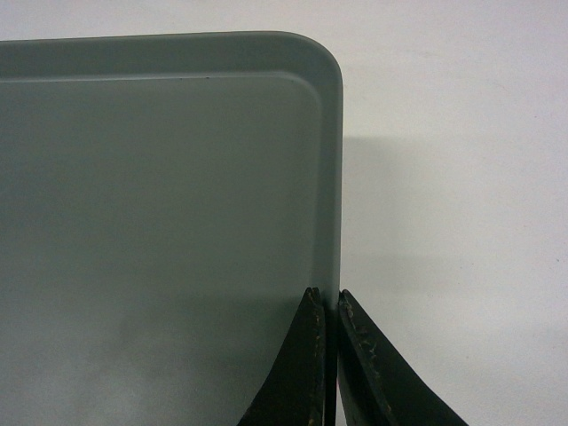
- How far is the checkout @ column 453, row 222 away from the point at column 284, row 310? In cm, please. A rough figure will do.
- 13 cm
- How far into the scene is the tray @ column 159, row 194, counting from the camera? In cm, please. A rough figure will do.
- 13 cm
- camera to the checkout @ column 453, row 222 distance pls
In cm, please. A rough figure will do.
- 19 cm
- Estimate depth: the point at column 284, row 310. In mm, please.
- 109 mm
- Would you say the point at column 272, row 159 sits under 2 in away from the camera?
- no
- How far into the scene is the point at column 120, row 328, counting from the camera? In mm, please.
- 110 mm
